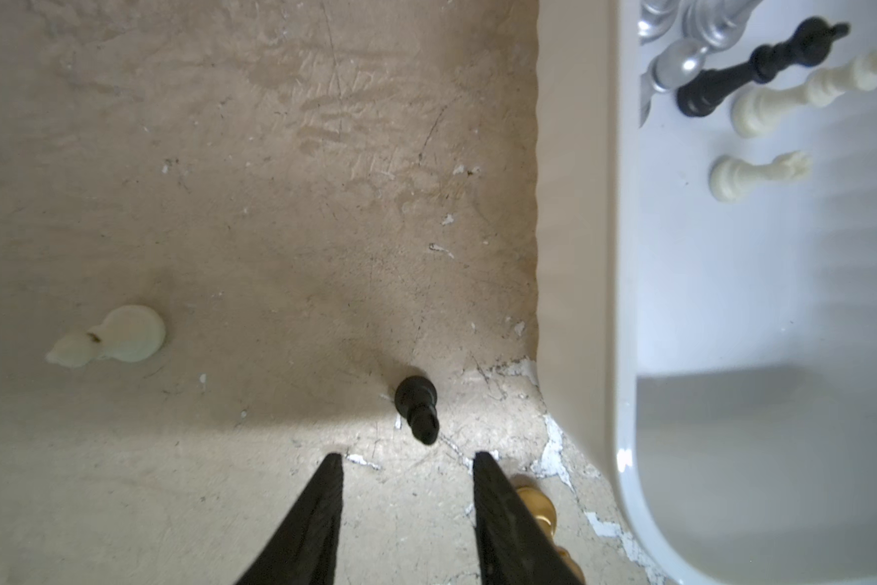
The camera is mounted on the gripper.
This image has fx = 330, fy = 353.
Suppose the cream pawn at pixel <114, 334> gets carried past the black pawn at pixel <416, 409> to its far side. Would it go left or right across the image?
right
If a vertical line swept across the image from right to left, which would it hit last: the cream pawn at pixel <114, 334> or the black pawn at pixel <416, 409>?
the cream pawn
